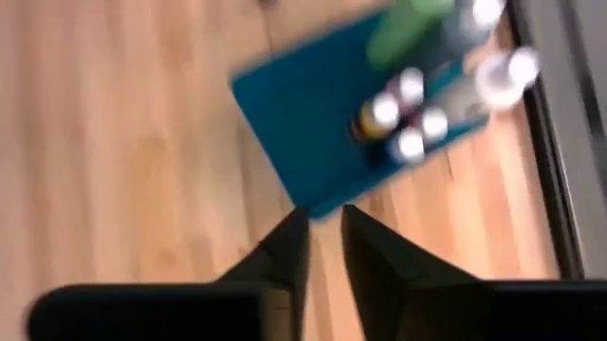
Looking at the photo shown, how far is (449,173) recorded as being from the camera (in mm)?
406

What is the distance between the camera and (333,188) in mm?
389

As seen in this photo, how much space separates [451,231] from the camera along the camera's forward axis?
0.402 metres

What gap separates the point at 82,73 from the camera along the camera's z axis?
36.8 centimetres

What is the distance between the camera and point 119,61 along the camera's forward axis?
1.225 ft

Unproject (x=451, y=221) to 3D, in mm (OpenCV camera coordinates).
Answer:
(197, 68, 403)

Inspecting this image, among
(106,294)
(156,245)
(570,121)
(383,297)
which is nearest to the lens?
(106,294)

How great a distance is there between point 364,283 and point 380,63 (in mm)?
379

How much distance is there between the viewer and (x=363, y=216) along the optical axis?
93mm

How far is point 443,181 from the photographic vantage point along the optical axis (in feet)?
1.326

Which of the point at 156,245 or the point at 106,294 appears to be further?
the point at 156,245

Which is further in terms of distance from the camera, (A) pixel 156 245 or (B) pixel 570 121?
(B) pixel 570 121

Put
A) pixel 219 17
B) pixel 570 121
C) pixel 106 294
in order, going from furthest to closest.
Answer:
pixel 570 121 > pixel 219 17 > pixel 106 294

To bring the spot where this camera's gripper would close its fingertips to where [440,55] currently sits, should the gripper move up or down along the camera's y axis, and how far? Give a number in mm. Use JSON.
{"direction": "up", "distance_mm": 132}

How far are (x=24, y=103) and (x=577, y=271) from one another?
2.357 feet

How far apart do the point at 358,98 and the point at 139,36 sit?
284 mm

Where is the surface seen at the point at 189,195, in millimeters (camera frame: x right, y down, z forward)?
(-135, 31, 371)

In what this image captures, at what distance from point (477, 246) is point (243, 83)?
361mm

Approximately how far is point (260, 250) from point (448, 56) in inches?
11.95

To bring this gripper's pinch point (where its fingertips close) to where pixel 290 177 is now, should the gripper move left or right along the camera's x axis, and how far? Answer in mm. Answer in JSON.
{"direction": "left", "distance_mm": 24}

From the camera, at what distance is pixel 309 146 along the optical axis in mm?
391

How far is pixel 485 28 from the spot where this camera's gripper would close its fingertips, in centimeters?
26.0

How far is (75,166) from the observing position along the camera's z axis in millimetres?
358

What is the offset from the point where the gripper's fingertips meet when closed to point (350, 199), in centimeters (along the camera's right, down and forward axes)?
(4.2, 1.4, 22.6)

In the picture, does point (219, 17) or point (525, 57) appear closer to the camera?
point (525, 57)

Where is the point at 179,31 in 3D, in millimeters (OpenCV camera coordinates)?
(-153, -173, 385)

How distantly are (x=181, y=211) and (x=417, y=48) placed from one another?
0.328 m
